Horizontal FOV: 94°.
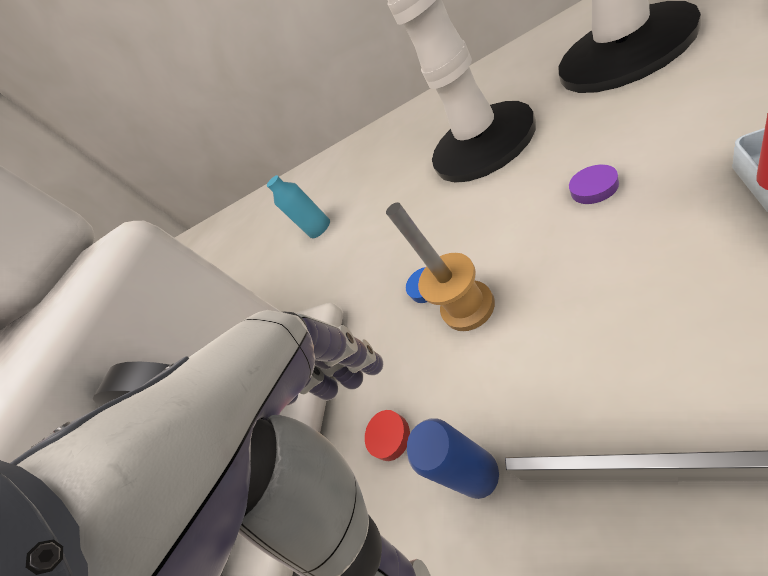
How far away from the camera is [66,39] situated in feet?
5.441

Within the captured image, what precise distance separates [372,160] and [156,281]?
567mm

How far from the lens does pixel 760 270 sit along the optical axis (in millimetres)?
304

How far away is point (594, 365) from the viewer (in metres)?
0.334

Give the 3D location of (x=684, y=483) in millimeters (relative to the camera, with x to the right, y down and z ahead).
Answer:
(217, 141, 259)

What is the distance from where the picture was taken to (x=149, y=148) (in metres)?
2.094

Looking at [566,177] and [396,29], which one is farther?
[396,29]

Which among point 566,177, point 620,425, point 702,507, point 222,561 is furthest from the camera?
point 566,177

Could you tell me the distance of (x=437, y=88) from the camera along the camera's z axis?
54.2 centimetres

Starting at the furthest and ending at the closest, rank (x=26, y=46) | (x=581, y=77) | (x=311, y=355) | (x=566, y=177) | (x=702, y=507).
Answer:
(x=26, y=46) > (x=581, y=77) > (x=566, y=177) > (x=702, y=507) > (x=311, y=355)

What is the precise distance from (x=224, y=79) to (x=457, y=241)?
1765 millimetres

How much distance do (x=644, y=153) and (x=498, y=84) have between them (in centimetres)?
37.5

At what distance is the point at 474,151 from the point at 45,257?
23.24 inches

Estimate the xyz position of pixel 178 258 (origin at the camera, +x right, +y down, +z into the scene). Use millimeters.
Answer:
(-240, -35, 420)

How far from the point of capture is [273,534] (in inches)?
3.39

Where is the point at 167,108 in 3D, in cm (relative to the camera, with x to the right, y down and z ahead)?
(-113.6, -94.2, 188.3)

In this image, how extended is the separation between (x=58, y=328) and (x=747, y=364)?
570 millimetres

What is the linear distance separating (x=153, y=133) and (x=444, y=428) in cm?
239.9

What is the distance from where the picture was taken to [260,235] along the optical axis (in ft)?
3.104

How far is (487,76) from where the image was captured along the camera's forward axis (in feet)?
2.457

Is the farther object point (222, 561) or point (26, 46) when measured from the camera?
point (26, 46)

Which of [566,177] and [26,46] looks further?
[26,46]

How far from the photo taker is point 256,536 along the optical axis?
8.6cm
